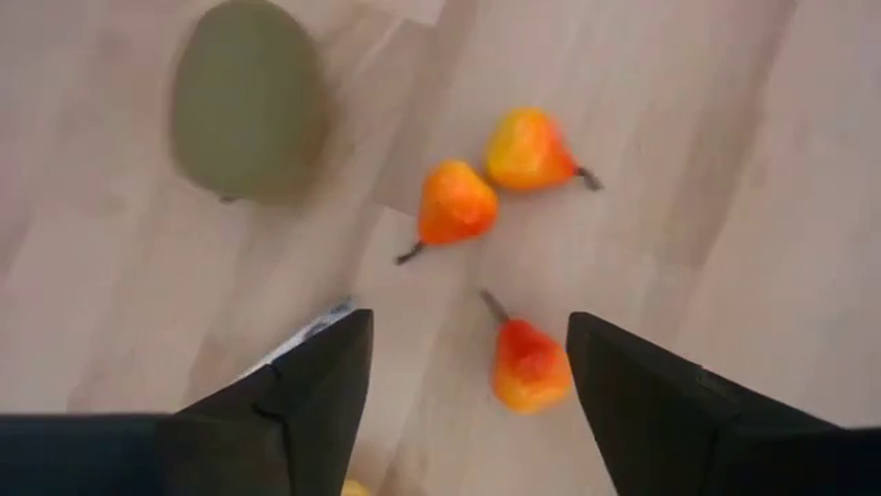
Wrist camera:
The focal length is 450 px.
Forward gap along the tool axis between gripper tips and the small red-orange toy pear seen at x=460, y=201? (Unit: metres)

Still 0.061 m.

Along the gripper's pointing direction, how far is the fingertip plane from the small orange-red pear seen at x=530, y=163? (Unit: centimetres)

About 6.6 cm, forward only.

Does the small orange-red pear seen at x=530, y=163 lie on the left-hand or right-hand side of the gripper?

Right, no doubt.

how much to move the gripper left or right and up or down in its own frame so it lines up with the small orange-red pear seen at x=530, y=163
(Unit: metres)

Move the gripper 0.023 m right and 0.029 m up.

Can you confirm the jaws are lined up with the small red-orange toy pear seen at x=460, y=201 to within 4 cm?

yes

